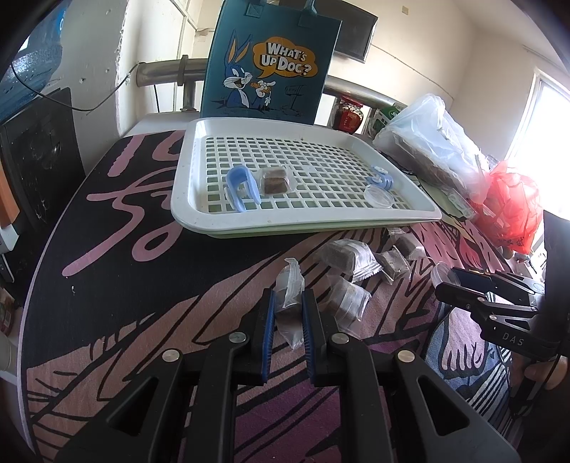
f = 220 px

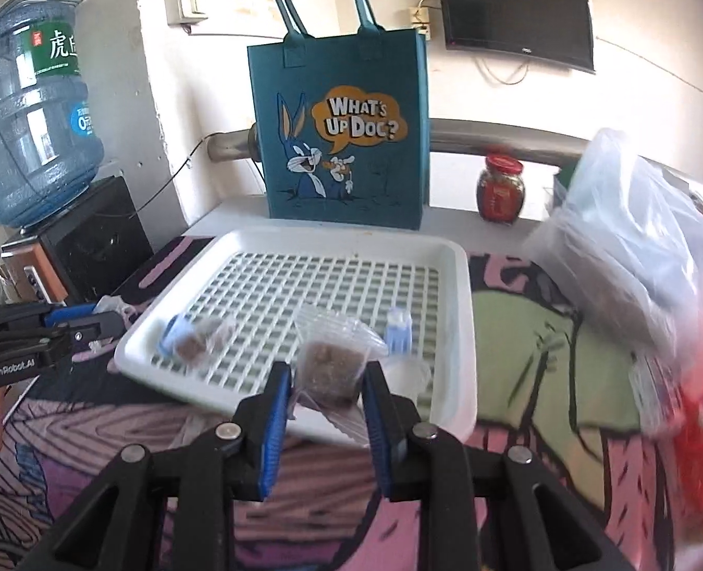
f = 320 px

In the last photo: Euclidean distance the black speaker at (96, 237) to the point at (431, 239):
52.7 cm.
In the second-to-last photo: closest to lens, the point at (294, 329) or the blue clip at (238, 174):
The point at (294, 329).
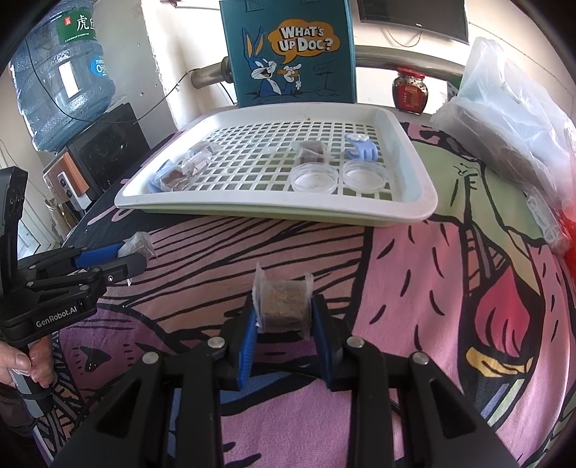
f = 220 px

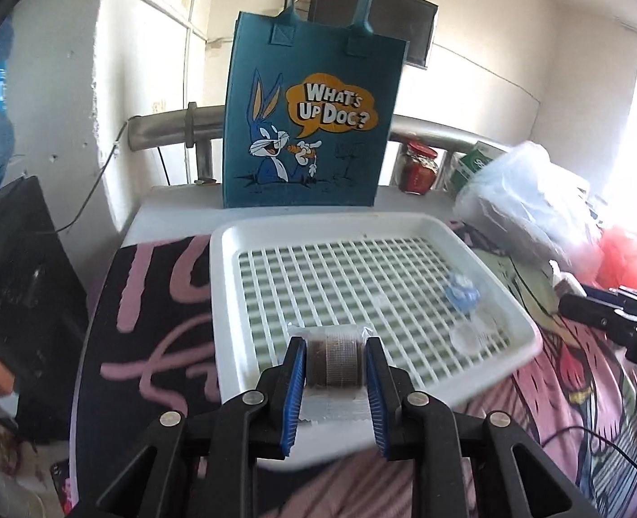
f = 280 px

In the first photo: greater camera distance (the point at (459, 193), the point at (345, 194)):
The point at (459, 193).
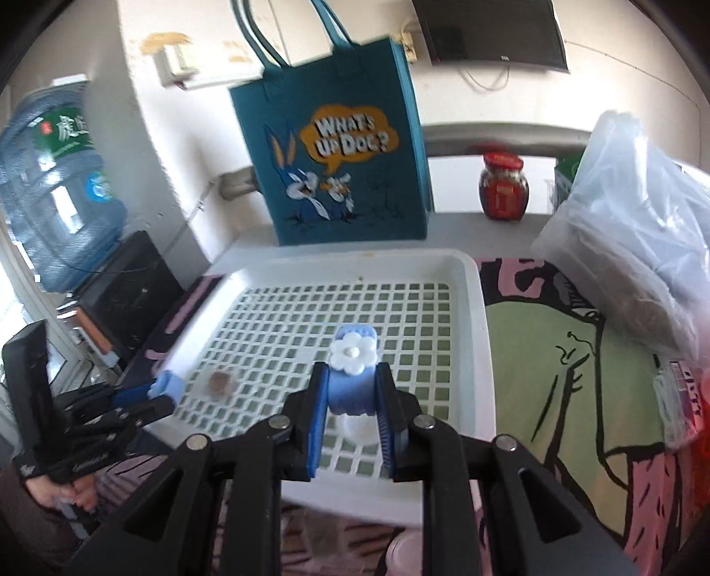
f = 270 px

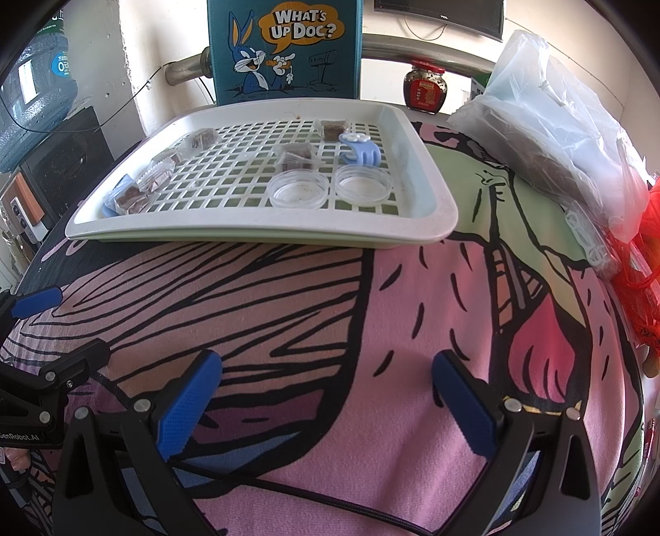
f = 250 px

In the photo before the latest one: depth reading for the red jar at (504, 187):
33.0 cm.
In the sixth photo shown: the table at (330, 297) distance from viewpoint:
13.5 cm.
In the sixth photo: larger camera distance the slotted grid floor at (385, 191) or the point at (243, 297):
The slotted grid floor at (385, 191).
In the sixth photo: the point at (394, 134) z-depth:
22.2 cm.
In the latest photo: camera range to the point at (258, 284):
14.0 cm.
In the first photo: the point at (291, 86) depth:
39.0 cm.
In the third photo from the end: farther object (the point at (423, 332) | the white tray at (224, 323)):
The point at (423, 332).
